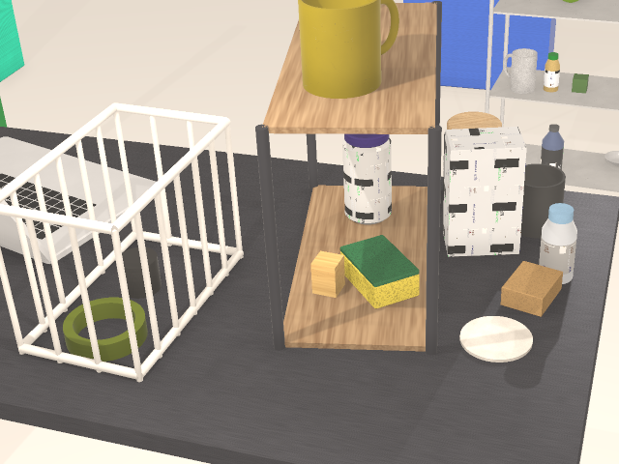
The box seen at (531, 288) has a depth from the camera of 1.26 meters.
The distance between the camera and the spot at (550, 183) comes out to 1.43 meters.
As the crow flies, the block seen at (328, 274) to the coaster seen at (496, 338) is 0.22 meters.
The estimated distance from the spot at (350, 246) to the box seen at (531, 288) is 0.23 meters.
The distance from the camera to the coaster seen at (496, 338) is 1.22 meters.
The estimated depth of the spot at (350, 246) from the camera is 1.32 meters.
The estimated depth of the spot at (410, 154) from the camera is 3.32 meters.
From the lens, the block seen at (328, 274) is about 1.28 meters away.
